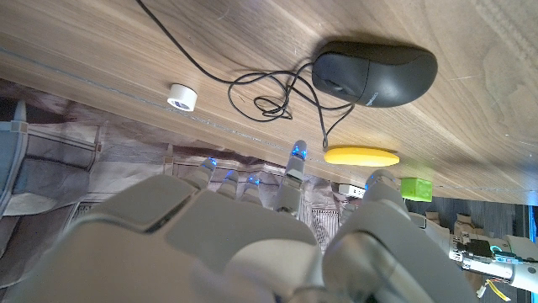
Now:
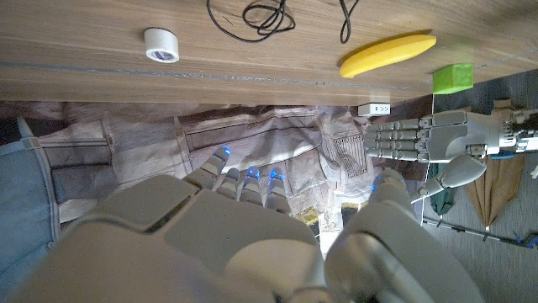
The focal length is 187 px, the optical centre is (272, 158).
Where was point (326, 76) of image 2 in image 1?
[314, 154]
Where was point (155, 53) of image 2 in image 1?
[175, 102]
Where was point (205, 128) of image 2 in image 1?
[194, 163]
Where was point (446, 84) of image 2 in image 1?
[410, 192]
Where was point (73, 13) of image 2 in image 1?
[122, 58]
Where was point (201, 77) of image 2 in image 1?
[206, 123]
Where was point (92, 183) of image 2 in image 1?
[61, 183]
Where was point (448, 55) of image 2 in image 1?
[411, 171]
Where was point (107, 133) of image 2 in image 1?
[99, 140]
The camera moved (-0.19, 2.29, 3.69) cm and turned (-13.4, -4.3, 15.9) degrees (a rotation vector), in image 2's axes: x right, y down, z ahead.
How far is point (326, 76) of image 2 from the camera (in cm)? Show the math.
Match in image 1: (314, 154)
Lens distortion: small, but non-square pixels can throw off triangulation
Estimated depth ~ 47.3 cm
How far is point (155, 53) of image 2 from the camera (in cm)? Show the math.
Match in image 1: (175, 102)
Lens distortion: small, but non-square pixels can throw off triangulation
Estimated depth ~ 26.2 cm
